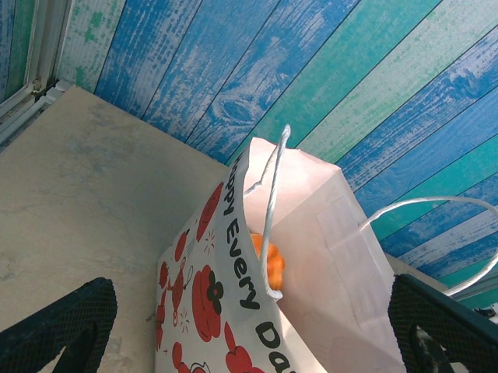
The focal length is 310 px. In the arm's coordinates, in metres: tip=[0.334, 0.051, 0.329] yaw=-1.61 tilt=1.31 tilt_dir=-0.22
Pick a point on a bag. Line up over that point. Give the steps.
Bag: at (311, 256)
Spot straight below the gripper: below the image
Gap right in the image ~ 0.166 m
Gap up in the image ~ 0.139 m
Image right, in the arm's axes = (cos(yaw), sin(yaw)) = (cos(-1.61), sin(-1.61)) = (-0.039, -0.999)
Image up, in the arm's axes = (-sin(yaw), cos(yaw)) = (0.999, -0.039)
Move = gap right * image right + gap up * image up = 0.166 * (-0.039, -0.999) + 0.139 * (0.999, -0.039) = (0.132, -0.171) m
Target = tip + move = (0.334, 0.051) + (0.132, -0.171) = (0.466, -0.120) m
Distance to move = sqrt(0.132**2 + (-0.171)**2) = 0.216 m
Lined up before the move (within 0.02 m)? 0.216 >= 0.02, so no
